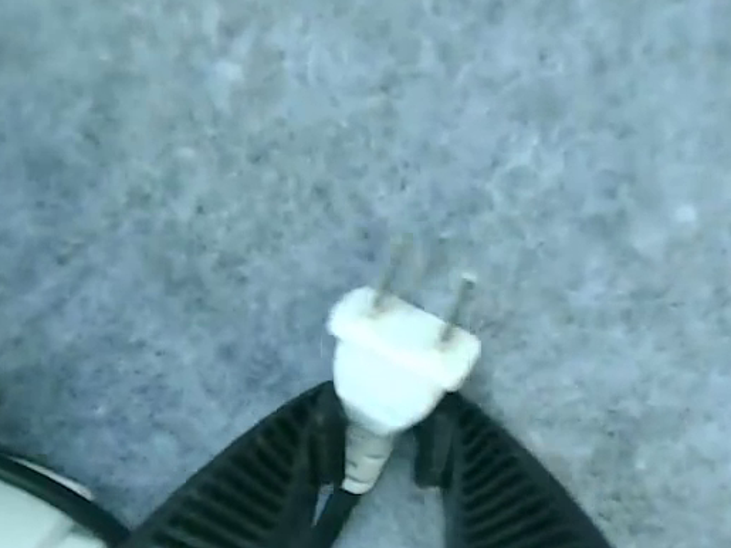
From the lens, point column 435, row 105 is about ten centimetres away.
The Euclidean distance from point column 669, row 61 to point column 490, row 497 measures seven centimetres.
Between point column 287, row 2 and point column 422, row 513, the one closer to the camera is point column 287, row 2.
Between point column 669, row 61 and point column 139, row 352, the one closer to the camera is point column 669, row 61.
